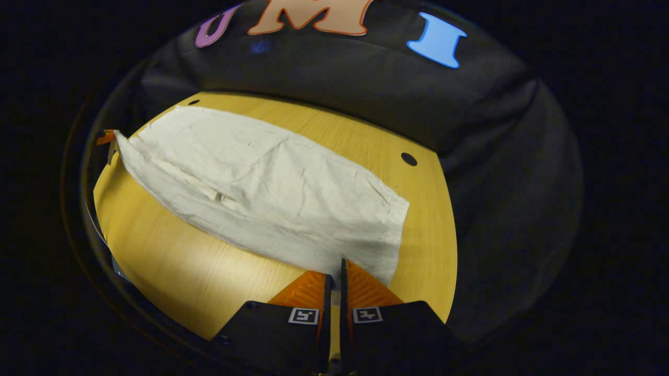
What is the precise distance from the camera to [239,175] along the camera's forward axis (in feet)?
0.807

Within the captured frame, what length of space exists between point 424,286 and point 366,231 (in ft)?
0.524

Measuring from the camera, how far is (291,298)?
3.25 inches

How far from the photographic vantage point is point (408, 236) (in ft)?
0.899

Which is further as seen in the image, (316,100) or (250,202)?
(316,100)

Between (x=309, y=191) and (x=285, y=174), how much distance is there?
58 millimetres

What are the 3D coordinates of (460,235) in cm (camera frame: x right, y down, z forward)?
(46.5, 18.4, 47.6)

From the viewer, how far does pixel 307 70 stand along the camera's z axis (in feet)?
1.148

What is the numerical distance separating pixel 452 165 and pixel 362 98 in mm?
413

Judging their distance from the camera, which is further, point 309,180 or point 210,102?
point 210,102

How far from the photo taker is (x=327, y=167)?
0.313m

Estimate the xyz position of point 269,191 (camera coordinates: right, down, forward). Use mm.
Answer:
(-102, -1, 245)

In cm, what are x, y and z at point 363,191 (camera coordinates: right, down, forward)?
(5.0, 0.0, 29.9)

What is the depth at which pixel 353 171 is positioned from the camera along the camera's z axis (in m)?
0.325

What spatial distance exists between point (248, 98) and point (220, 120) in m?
0.181

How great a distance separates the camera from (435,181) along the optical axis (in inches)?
16.09

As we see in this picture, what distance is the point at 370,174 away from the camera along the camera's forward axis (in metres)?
0.332

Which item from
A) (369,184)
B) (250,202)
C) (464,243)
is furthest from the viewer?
(464,243)

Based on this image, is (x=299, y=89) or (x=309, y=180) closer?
(x=309, y=180)

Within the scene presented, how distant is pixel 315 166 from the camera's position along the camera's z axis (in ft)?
1.008

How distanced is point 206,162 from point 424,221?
0.453 metres

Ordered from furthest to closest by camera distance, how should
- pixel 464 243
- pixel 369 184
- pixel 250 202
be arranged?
pixel 464 243 > pixel 369 184 > pixel 250 202

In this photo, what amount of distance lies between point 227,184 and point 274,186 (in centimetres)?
7.9
